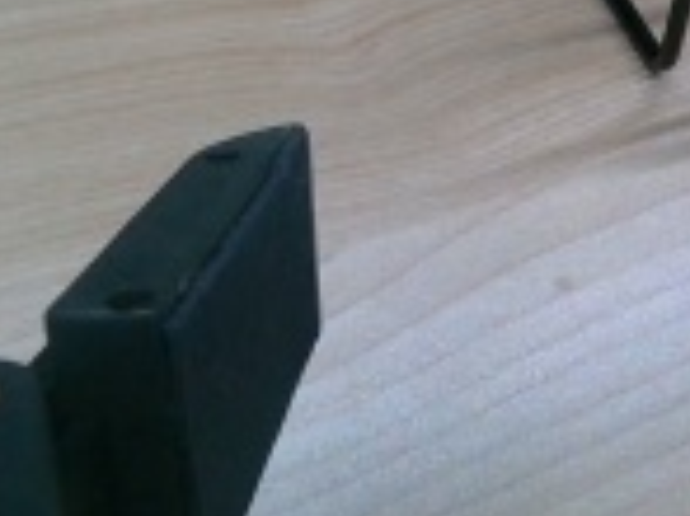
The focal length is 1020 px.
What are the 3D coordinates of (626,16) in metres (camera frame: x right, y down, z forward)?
(0.061, -0.052, 0.211)

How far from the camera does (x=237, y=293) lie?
0.266 ft

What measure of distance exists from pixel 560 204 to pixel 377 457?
0.193 ft

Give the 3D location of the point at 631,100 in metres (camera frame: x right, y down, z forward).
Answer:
(0.059, -0.032, 0.203)

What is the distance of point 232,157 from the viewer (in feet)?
0.308

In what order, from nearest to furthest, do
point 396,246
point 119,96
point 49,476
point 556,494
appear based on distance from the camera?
point 49,476 < point 556,494 < point 396,246 < point 119,96

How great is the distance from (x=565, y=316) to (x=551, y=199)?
0.025 meters

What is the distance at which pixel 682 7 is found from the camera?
0.606 feet

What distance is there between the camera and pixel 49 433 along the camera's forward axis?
0.223ft

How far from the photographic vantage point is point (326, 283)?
18.5 cm

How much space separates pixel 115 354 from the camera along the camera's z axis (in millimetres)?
72

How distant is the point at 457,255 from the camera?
0.186 m

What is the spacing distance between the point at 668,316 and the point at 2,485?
0.451 feet

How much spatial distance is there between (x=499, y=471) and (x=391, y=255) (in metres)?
0.044

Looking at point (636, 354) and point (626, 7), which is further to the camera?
point (626, 7)

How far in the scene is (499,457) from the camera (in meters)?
0.166

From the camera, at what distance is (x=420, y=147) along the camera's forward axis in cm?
19.9

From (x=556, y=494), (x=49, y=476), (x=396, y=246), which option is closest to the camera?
(x=49, y=476)

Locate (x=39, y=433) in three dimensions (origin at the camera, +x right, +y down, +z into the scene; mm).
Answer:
(-18, 10, 67)

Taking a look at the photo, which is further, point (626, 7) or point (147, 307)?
point (626, 7)

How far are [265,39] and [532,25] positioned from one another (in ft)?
0.187

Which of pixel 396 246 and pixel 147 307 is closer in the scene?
pixel 147 307
